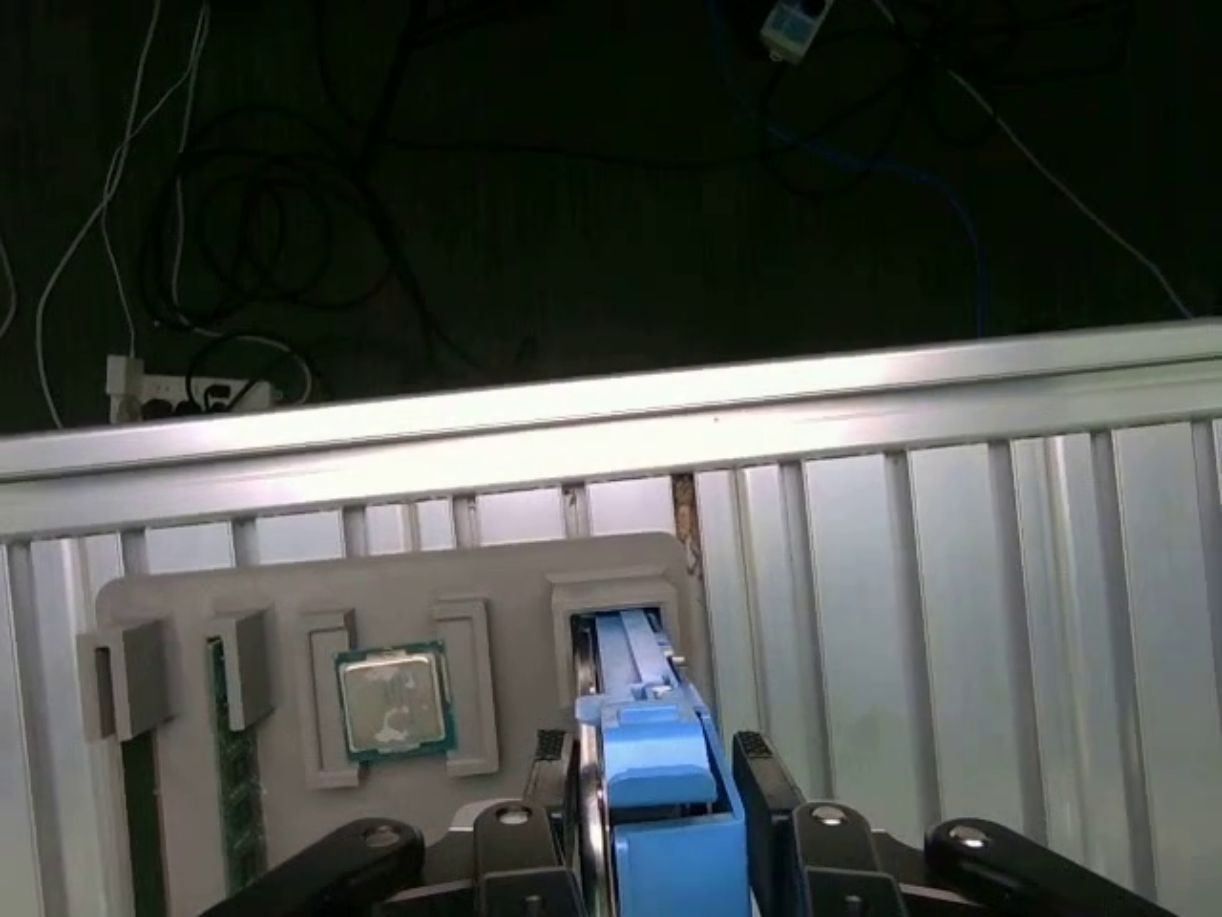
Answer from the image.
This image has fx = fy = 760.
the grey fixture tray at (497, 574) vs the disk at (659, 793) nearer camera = The disk.
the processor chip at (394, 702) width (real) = 1.4 inches.
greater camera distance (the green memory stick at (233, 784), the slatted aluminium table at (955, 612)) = The slatted aluminium table.
